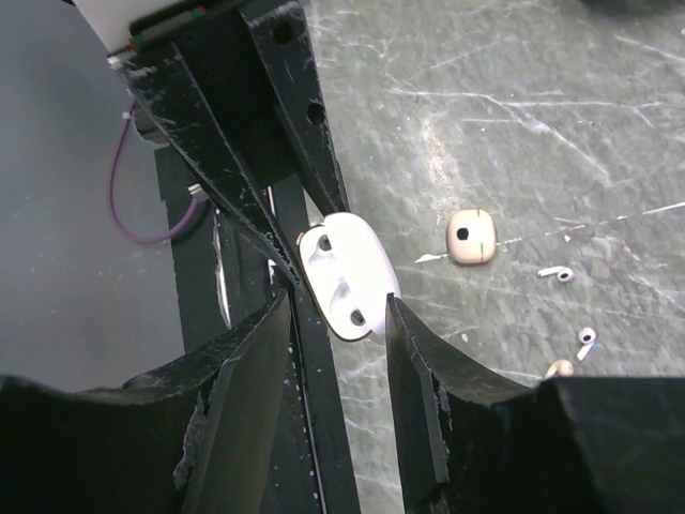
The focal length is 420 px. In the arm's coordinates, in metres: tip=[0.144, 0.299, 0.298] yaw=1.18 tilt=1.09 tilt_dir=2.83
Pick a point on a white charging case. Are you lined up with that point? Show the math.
White charging case: pixel (346, 262)
Spot straight below the gripper: (348, 312)
Gap right in the picture ≈ 0.000 m
Gap up in the picture ≈ 0.021 m
Picture right, in the arm's axes = (cos(yaw), sin(yaw)) = (cos(1.18), sin(1.18)) = (0.381, 0.925)
Picture up, in the arm's axes = (-sin(yaw), cos(yaw)) = (-0.925, 0.381)
Move = gap right × picture right + gap up × picture up = 0.000 × (0.381, 0.925) + 0.021 × (-0.925, 0.381) = (-0.019, 0.008) m
Goal = tip + move = (0.144, 0.299) + (-0.019, 0.008) = (0.125, 0.307) m
Length of the move = √((-0.019)² + 0.008²) = 0.021 m
Lined up (within 0.02 m)? 0.021 ≥ 0.02, so no
